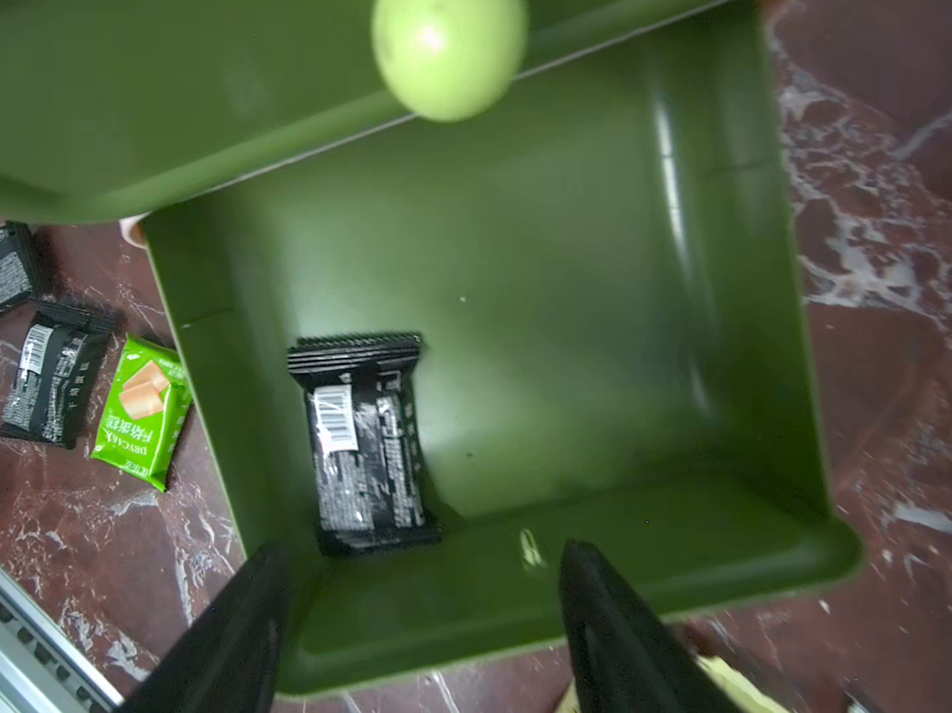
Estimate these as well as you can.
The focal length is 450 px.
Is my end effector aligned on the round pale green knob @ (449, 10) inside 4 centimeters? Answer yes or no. no
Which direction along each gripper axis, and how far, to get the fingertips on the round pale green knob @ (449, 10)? right by 0.3 centimeters, up by 9.5 centimeters and forward by 1.0 centimeters
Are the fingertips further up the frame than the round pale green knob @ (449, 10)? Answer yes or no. no
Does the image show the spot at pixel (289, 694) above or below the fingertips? below
